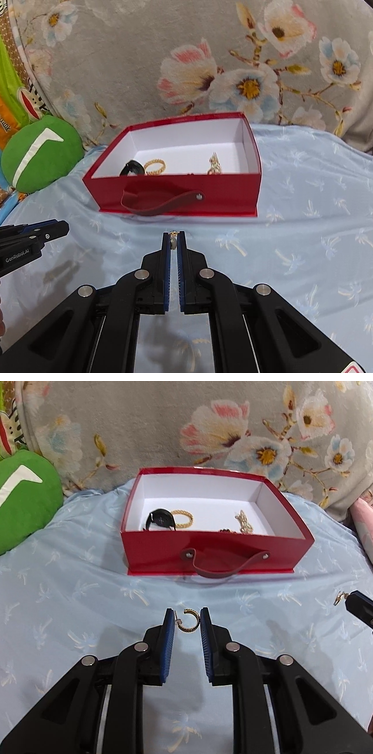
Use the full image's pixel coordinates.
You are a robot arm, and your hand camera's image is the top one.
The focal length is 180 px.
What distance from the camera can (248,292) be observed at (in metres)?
0.07

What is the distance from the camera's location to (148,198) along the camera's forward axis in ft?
1.02

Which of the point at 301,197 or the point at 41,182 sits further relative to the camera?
the point at 41,182

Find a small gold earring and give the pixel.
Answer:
(173,238)

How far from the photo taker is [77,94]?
483 millimetres

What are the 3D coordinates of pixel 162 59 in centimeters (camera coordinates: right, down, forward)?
(-5.8, -34.3, 40.2)

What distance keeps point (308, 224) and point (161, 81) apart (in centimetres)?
49.8

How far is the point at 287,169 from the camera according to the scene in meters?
0.39

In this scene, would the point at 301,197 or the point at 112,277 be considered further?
the point at 301,197

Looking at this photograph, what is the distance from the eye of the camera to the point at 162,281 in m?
0.07

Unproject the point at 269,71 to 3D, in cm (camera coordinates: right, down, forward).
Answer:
(23.1, -31.2, 38.4)

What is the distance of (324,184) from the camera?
332 mm

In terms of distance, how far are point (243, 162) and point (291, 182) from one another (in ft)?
0.39

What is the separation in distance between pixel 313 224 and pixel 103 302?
12.75 inches

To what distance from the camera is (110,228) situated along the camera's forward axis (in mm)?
318

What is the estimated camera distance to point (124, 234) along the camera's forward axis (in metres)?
0.30
